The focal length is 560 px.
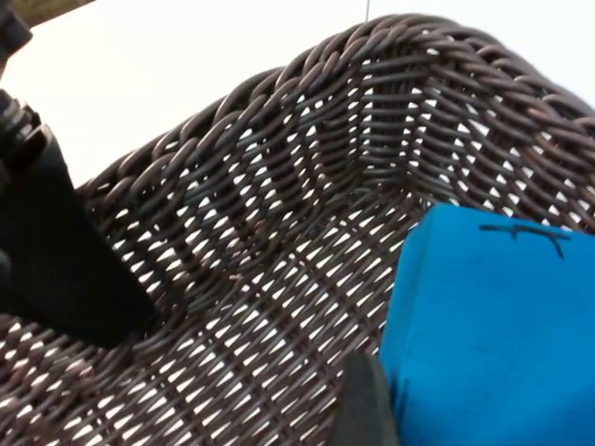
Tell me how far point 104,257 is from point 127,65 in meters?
0.433

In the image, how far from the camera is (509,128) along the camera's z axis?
0.215m

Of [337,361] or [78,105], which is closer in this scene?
[337,361]

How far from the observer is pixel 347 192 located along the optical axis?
0.895 ft

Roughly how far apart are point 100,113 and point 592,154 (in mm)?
438

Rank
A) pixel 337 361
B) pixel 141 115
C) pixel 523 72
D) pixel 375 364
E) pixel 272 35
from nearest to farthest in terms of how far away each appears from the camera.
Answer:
pixel 375 364
pixel 523 72
pixel 337 361
pixel 141 115
pixel 272 35

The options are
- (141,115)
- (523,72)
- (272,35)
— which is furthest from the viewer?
(272,35)

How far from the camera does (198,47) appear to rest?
56.9cm

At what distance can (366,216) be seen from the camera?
0.272m

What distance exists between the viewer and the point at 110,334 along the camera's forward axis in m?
0.202

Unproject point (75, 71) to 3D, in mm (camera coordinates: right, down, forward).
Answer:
(-212, -162, 550)

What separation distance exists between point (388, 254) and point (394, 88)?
74 mm

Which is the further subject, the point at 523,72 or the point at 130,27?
the point at 130,27

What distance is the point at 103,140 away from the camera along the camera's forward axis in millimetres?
503

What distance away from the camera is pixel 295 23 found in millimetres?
586

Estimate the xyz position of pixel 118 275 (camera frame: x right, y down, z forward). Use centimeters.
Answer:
(-5.7, 1.2, 18.3)

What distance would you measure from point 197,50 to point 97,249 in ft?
1.449

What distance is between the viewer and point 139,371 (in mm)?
240

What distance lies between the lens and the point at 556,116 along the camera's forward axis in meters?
0.201

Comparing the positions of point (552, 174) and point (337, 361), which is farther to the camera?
point (337, 361)

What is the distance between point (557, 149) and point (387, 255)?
86 millimetres

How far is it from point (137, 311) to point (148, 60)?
0.419 m

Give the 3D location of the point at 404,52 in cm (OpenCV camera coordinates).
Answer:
(4.3, -7.4, 22.7)
